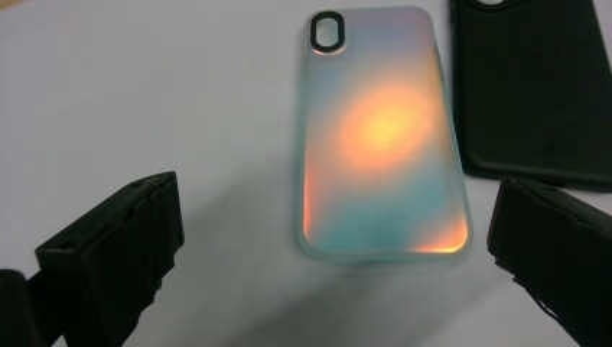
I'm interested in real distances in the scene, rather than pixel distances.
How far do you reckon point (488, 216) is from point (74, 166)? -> 21.0 centimeters
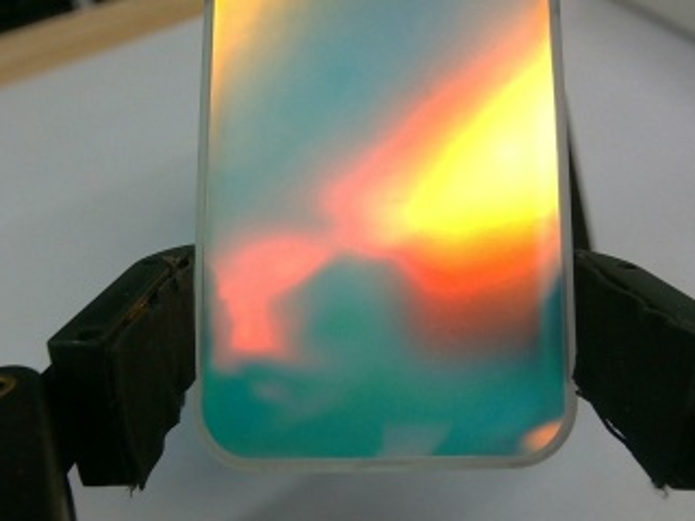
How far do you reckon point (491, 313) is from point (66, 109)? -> 27.5 centimeters
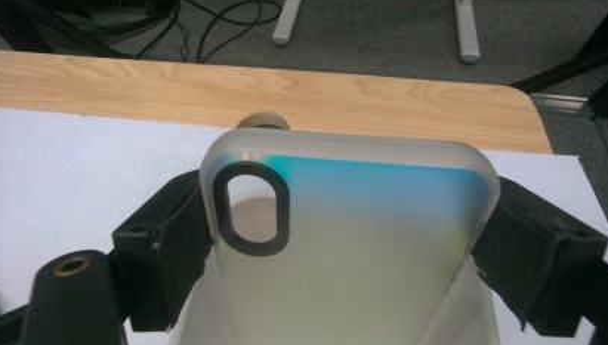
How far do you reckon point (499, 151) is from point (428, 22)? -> 134.3 centimeters
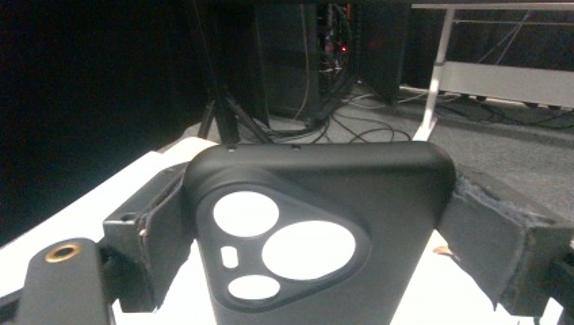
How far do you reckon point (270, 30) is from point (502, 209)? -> 149.3 centimeters
